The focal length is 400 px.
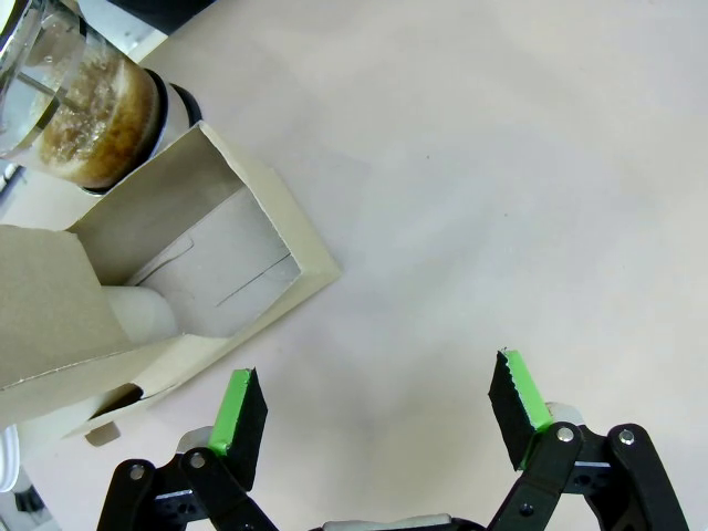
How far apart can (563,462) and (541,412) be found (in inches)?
0.93

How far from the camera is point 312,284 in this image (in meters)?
0.204

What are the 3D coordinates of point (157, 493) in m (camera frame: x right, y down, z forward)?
(-0.049, 0.056, 0.081)

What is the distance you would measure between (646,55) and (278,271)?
1.051ft

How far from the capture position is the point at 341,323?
23.9 centimetres

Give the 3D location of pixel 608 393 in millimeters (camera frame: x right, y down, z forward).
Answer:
(162, 78, 211)

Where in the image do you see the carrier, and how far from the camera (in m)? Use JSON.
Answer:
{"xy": [200, 278], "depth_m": 0.255}

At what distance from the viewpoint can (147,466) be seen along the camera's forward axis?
8.5 cm

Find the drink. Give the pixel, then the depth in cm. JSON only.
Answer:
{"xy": [94, 133], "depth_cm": 16.8}

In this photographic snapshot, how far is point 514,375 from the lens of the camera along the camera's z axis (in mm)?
115

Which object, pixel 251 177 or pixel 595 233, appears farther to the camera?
pixel 595 233

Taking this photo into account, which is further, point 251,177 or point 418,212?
point 418,212

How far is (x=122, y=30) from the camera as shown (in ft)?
0.930

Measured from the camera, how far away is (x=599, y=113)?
22.2cm

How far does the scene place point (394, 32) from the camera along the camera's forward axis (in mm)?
246

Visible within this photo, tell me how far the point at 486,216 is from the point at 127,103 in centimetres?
21.5

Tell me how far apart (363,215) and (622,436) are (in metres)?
0.188

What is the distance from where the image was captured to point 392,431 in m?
0.231
